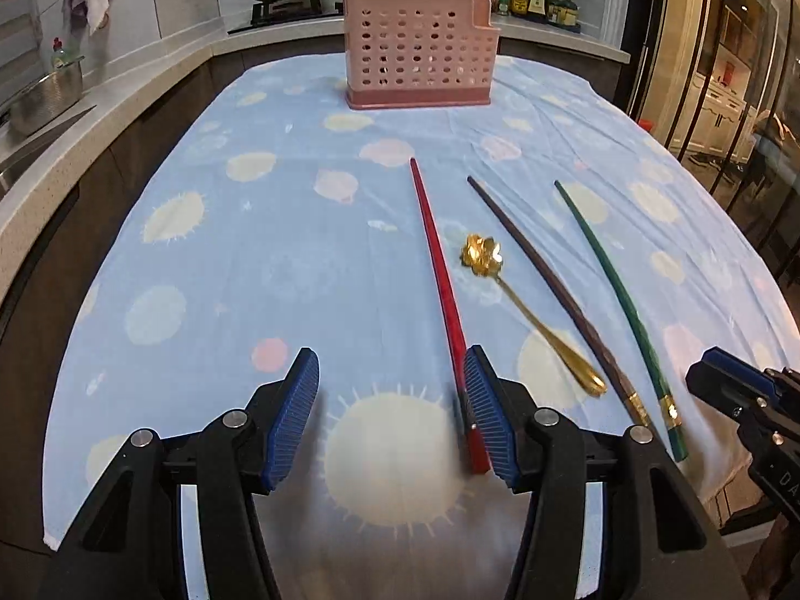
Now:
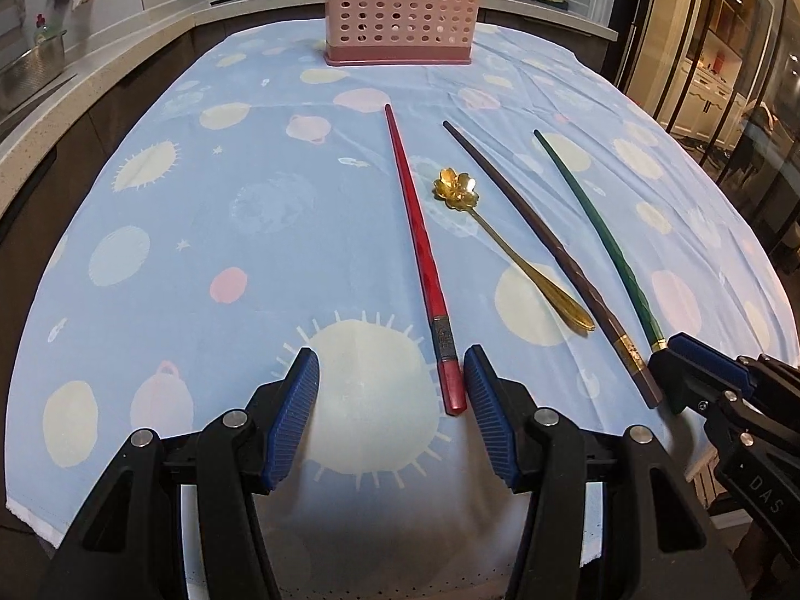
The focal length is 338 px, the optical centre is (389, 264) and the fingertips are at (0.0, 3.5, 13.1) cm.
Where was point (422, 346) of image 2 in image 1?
[451, 415]
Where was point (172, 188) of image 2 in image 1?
[203, 245]
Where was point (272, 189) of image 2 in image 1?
[304, 252]
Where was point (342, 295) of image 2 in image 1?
[378, 367]
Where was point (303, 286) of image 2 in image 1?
[342, 356]
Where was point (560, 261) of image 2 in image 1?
[578, 324]
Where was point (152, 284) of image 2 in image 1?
[192, 348]
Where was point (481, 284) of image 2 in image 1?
[505, 352]
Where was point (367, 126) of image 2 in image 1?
[394, 184]
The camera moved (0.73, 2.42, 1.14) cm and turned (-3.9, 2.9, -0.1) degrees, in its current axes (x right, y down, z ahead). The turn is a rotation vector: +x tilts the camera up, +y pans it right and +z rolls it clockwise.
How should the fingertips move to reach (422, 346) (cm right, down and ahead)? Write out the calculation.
Match in image 1: (451, 415)
Lens distortion: too large to triangulate
Depth: about 13.2 cm
Right of the camera = (x - centre x) * depth / focal length = (422 - 389) * 13.2 / 338 = 1.3 cm
Down from the camera = (y - centre y) * depth / focal length = (346 - 264) * 13.2 / 338 = 3.2 cm
From the fingertips = (right, down, depth) - fingertips = (1.3, 3.2, 13.2) - (0.0, 3.5, 13.1) = (1.3, -0.3, 0.1) cm
Is that point where the fingertips would close? yes
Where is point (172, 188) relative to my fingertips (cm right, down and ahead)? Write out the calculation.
Match in image 1: (203, 245)
Lens distortion: too large to triangulate
Depth: about 19.0 cm
Right of the camera: about -14.7 cm
Down from the camera: about -5.1 cm
From the fingertips = (right, down, depth) - fingertips = (-14.7, -5.1, 19.0) - (0.0, 3.5, 13.1) = (-14.7, -8.6, 5.9) cm
Is that point where the fingertips would close? no
